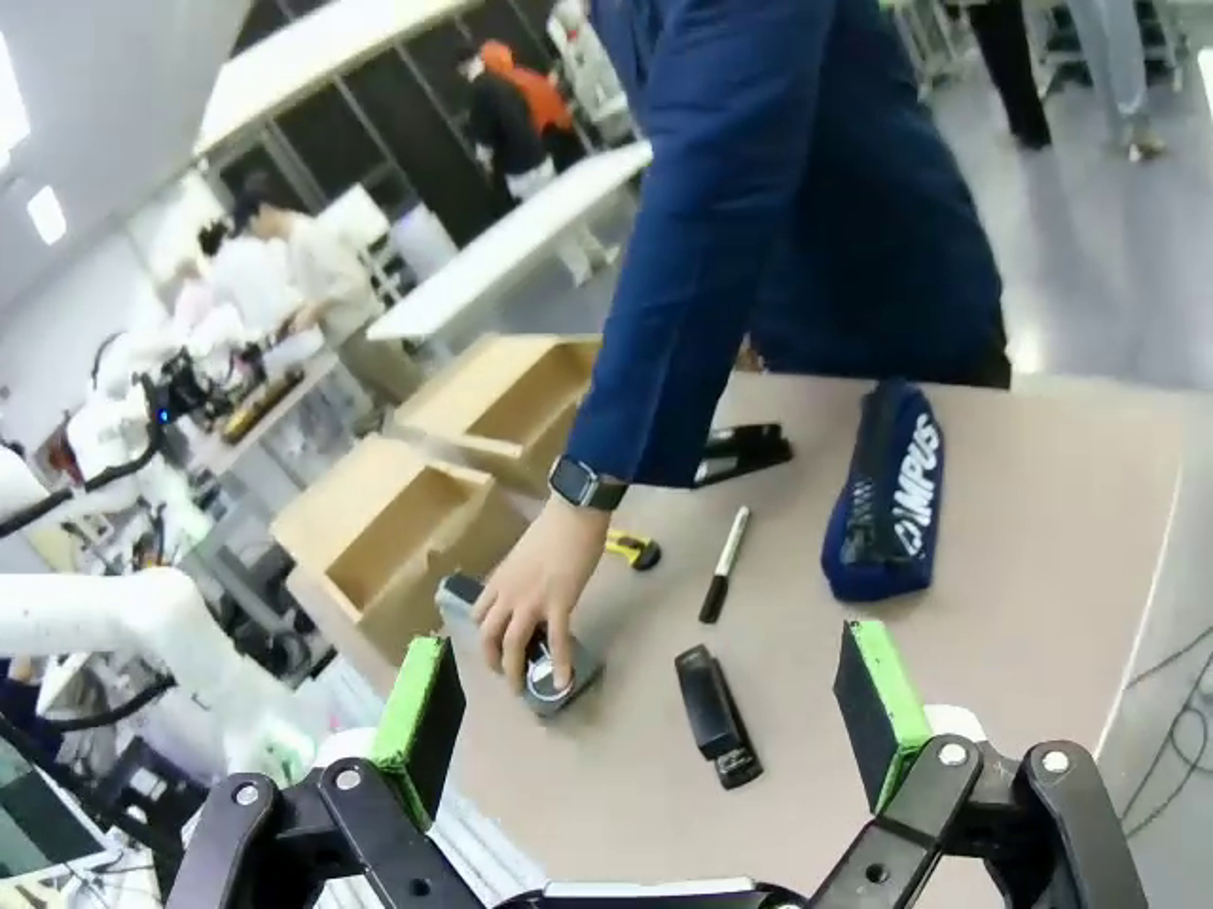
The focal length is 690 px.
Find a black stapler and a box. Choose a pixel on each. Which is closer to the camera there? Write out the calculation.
Black stapler: pixel (755, 445), depth ~ 72.0 cm
Box: pixel (393, 519), depth ~ 94.4 cm
Depths: 72.0 < 94.4
Closer: black stapler
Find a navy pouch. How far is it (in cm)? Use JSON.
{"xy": [882, 534], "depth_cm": 48.9}
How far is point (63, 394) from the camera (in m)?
4.266
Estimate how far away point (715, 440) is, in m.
0.759
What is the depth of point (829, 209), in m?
0.674
